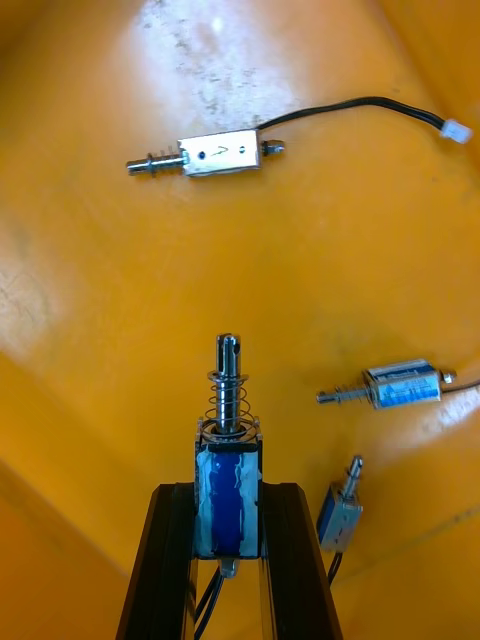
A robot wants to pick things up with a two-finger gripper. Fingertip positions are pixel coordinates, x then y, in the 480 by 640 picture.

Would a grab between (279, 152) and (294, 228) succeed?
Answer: No

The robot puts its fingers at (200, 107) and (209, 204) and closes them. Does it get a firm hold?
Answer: Yes

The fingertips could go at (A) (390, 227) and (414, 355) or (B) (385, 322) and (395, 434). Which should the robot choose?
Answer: B

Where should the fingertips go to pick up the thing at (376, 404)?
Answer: [[367, 349], [376, 416]]

